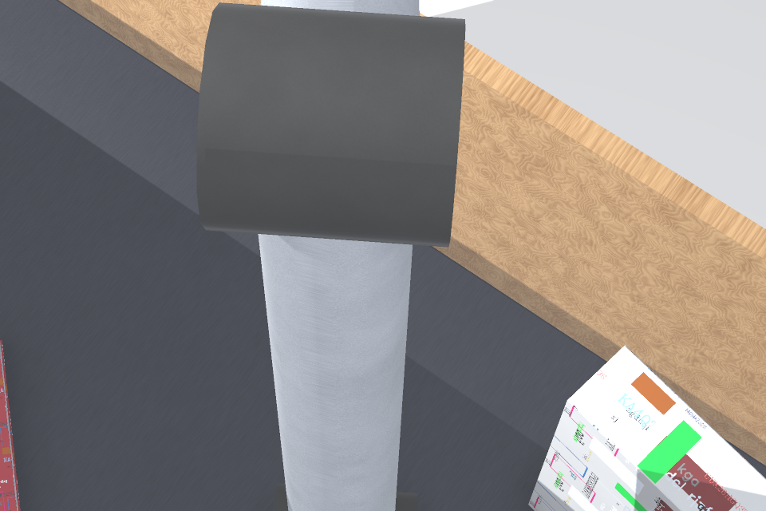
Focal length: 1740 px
nearer item, the spot at pixel (x=370, y=203) vs the spot at pixel (x=535, y=82) = The spot at pixel (x=370, y=203).
the spot at pixel (x=1, y=350)/the spot at pixel (x=677, y=115) farther from lens = The spot at pixel (x=677, y=115).
viewer distance to the spot at pixel (x=601, y=238) = 1.36 metres.
real distance the spot at pixel (x=370, y=203) to the spot at pixel (x=535, y=82) = 1.60 metres.
distance camera to the spot at pixel (x=553, y=477) = 1.29 metres.
the spot at pixel (x=467, y=78) distance from lens = 1.28 metres.
straight-line distance the spot at pixel (x=467, y=78) to the spot at pixel (x=1, y=350) = 0.47 metres.
